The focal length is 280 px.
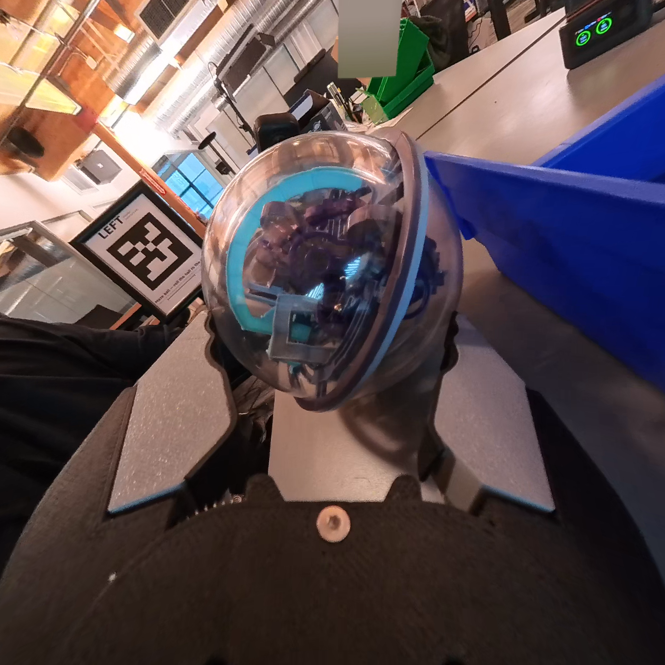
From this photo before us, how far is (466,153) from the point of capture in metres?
0.395

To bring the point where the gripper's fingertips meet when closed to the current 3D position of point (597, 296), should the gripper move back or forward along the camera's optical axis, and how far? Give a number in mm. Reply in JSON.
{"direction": "back", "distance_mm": 50}

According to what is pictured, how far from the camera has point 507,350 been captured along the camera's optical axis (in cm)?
16.3

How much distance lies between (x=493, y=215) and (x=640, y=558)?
0.434 feet

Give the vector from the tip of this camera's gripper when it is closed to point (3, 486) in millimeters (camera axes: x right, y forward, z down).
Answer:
(-282, 87, 146)

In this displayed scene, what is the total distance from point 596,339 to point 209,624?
173 mm

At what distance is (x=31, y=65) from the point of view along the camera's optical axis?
11.204ft

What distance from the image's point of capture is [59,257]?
400.8 cm

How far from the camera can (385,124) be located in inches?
39.82

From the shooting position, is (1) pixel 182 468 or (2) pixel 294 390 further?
(2) pixel 294 390

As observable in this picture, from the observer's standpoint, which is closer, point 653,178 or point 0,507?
point 653,178

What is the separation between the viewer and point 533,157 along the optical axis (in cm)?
28.2

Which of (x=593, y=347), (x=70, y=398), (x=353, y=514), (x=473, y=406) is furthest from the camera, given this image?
(x=70, y=398)

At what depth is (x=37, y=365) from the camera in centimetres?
34.9

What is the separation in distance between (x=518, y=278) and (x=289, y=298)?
0.151 meters

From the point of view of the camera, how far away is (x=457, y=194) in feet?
0.520

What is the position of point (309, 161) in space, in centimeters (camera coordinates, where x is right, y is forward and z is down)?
(-1.0, 11.8, -7.2)

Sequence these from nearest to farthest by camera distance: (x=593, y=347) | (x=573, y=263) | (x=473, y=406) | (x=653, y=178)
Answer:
(x=473, y=406) → (x=573, y=263) → (x=593, y=347) → (x=653, y=178)

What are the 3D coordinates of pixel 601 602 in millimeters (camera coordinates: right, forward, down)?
(43, 44, 43)

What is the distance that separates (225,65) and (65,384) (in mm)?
1687

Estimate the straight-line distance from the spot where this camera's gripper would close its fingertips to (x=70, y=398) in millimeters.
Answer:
378

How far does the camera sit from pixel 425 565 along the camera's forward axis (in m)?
0.045

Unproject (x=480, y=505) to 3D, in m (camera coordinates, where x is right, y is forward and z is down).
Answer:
(0.032, 0.060, 0.037)

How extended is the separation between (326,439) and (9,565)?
16.8 centimetres

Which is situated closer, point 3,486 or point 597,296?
point 597,296

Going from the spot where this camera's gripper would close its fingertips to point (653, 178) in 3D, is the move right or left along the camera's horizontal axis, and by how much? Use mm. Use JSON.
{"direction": "right", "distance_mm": 202}

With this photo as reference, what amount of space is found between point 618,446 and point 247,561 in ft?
0.460
